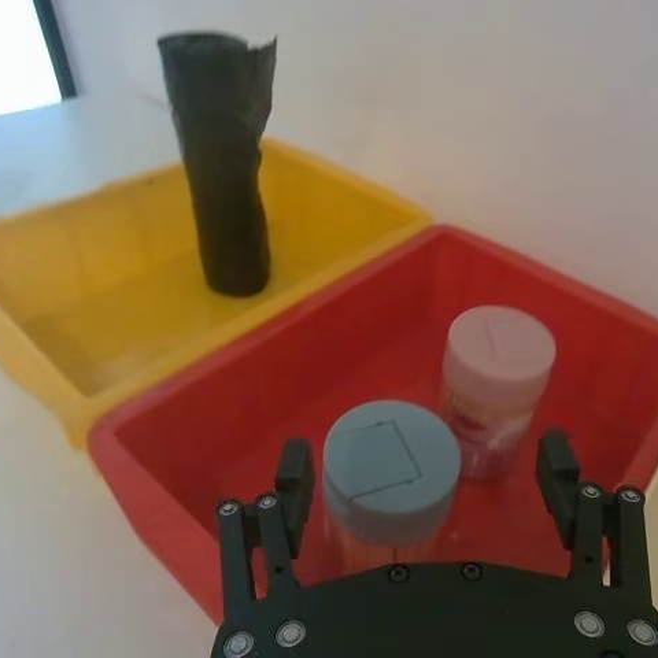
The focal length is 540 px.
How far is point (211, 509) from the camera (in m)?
0.260
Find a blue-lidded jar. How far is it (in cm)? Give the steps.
Position in the image: (388, 473)
Endpoints: (324, 490), (456, 478)
Span in the image = √((456 − 324)² + (490 − 478)²) = 133 px
Physical span ≈ 4.7 cm
Distance = focal length × physical span ÷ span in the image = 540 × 4.7 ÷ 133 = 19.1 cm
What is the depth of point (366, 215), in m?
0.381
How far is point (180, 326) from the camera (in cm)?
35.3
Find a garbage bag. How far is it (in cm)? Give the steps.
Position in the image: (228, 165)
Endpoints: (217, 33), (217, 292)
Span in the image = 292 − 33 = 259 px
Physical span ≈ 16.2 cm
Distance = focal length × physical span ÷ span in the image = 540 × 16.2 ÷ 259 = 33.8 cm
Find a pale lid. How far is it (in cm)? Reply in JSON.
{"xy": [498, 359], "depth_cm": 23.9}
